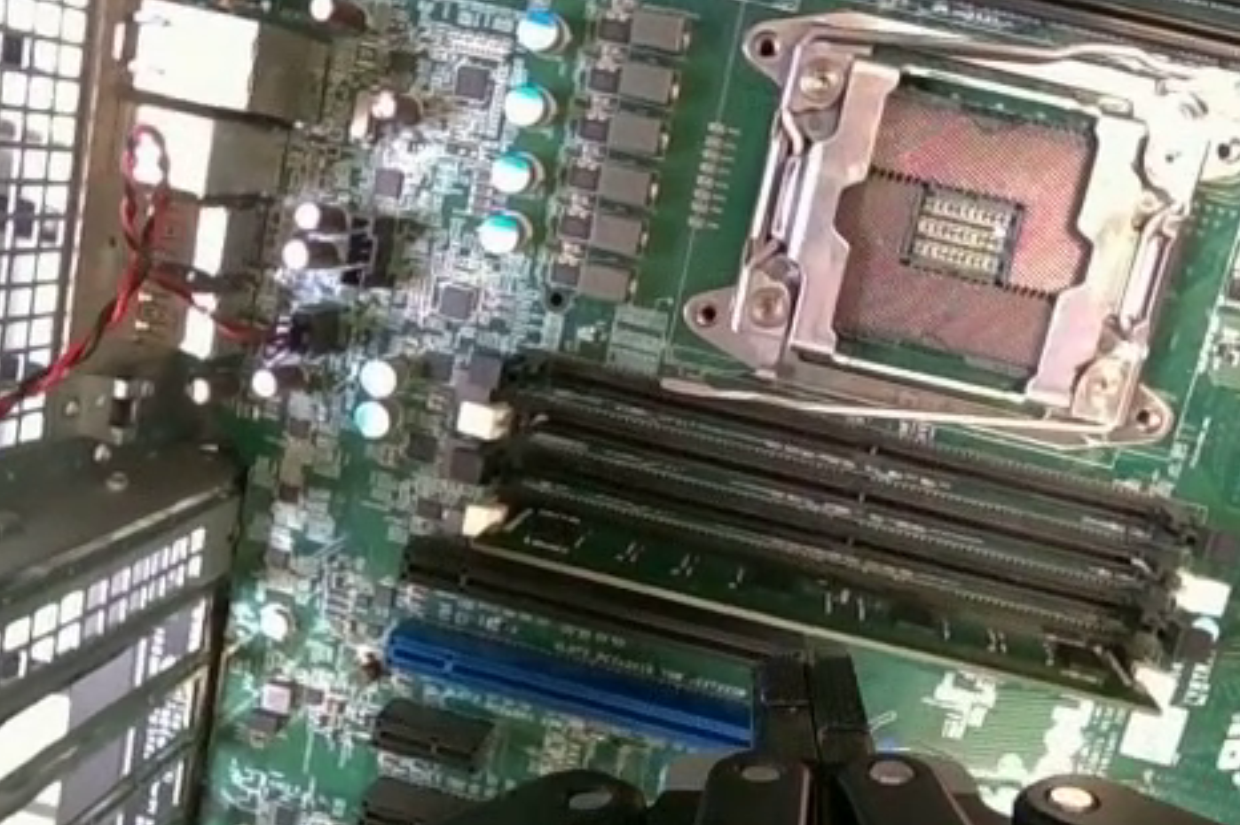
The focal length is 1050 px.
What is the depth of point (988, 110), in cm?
20.7
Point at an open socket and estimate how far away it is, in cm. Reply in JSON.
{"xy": [956, 230], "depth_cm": 21.2}
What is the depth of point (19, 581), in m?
0.174
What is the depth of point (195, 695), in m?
0.244
